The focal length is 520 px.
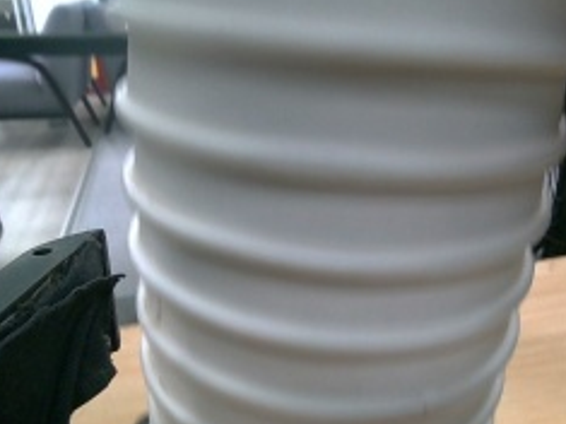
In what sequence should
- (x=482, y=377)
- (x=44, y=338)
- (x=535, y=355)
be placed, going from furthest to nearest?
(x=535, y=355) > (x=482, y=377) > (x=44, y=338)

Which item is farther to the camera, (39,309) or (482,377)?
(482,377)

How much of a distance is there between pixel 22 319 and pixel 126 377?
318mm

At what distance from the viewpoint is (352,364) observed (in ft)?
0.266

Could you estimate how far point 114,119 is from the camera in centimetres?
374.6

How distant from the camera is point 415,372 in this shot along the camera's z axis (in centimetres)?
8.4

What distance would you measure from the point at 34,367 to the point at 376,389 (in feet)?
0.165

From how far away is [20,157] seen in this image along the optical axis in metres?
2.967

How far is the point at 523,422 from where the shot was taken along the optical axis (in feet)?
1.037

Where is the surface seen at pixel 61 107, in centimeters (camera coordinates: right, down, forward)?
(-125.3, -59.3, 308.4)

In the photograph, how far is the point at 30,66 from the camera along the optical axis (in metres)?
2.981

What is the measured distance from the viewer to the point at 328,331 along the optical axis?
8.0 centimetres

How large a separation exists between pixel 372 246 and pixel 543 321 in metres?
0.408

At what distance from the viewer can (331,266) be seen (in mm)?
76

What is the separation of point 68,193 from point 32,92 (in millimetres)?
841

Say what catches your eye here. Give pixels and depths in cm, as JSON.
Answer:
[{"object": "ribbed rims", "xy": [340, 314], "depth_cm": 7.9}]

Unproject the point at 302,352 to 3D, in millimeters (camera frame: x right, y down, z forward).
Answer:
(3, 22, 80)
